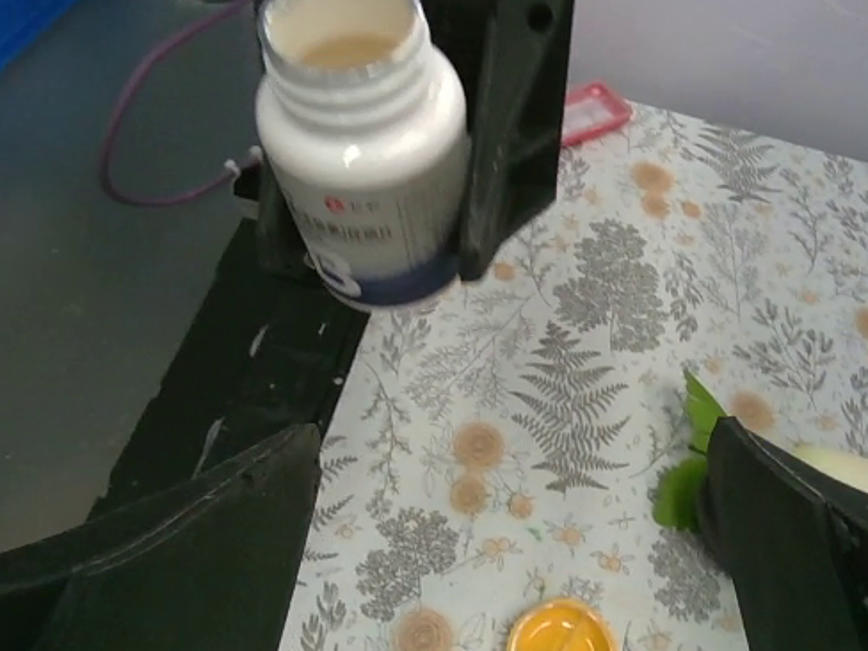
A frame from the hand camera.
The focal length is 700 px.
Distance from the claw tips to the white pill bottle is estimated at eight centimetres.
